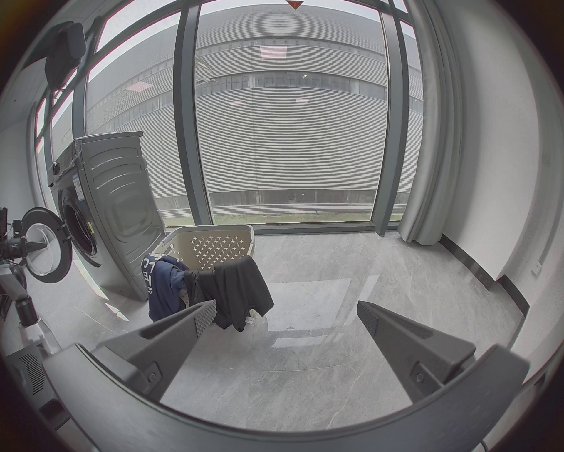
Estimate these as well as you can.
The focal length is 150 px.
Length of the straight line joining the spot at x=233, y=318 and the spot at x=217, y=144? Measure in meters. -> 1.083
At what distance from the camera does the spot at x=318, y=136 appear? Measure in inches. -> 38.4
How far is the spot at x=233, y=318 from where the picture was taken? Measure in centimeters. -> 42.6
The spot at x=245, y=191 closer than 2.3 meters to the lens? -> Yep.
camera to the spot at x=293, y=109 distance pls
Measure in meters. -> 0.882
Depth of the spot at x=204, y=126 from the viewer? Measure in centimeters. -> 90.2
